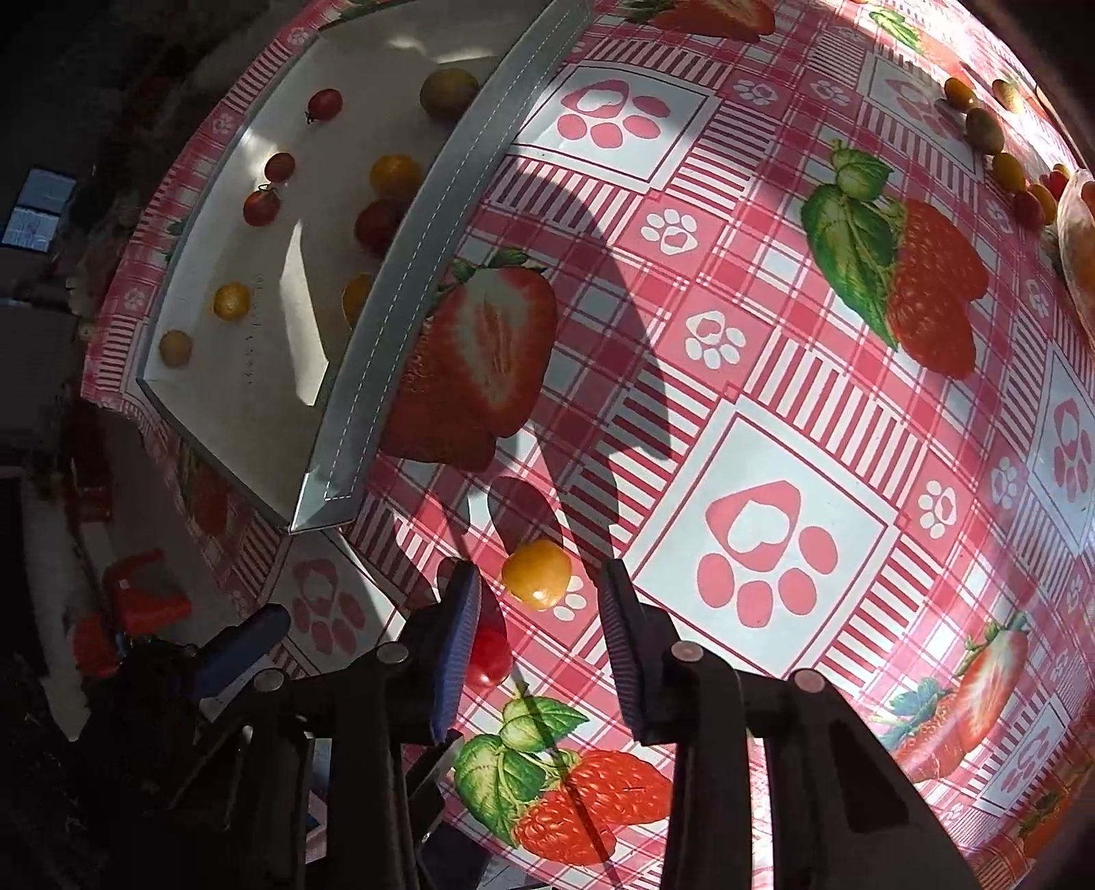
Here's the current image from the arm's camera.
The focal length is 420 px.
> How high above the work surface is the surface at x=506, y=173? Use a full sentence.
The surface at x=506, y=173 is 0 inches above the work surface.
